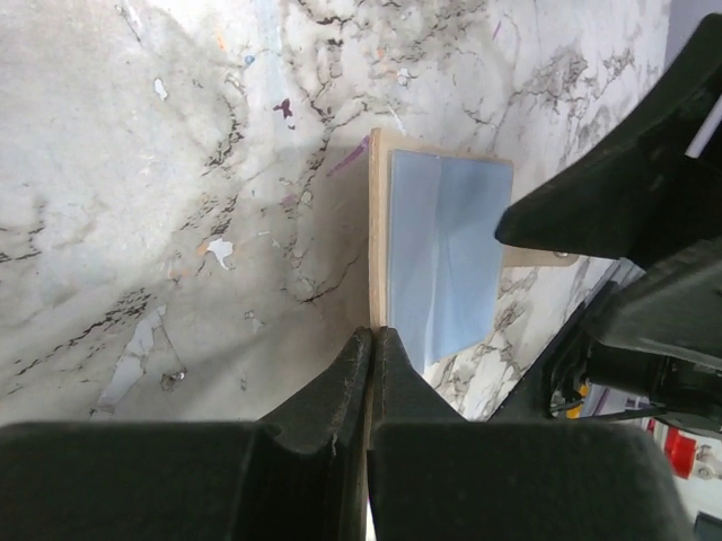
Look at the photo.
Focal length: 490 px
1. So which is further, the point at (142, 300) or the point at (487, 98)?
The point at (487, 98)
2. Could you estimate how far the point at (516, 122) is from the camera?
Roughly 272 mm
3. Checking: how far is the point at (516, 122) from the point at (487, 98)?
Roughly 38 mm
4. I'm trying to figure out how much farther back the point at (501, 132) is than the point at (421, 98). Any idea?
Roughly 60 mm
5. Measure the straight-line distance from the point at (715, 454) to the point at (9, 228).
Roughly 1576 mm
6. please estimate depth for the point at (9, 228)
Roughly 103 mm
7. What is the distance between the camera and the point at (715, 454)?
Roughly 1205 mm
